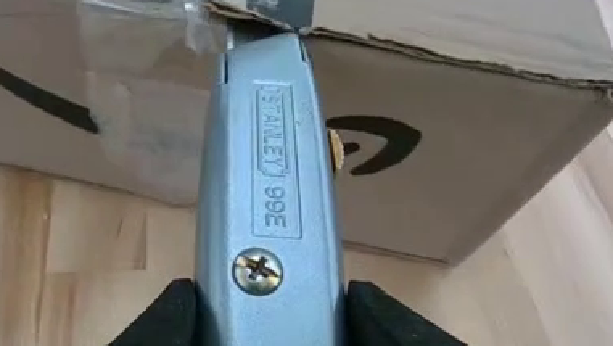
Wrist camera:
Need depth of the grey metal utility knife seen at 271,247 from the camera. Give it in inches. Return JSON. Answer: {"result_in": 3.8}
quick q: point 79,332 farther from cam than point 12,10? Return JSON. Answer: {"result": true}
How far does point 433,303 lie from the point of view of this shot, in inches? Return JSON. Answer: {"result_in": 9.5}
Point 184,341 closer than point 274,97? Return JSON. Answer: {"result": true}
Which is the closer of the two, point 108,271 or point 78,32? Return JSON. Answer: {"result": "point 78,32"}
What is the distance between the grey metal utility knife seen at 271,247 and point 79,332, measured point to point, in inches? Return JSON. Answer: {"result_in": 5.6}
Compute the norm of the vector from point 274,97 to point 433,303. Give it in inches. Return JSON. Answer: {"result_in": 6.1}
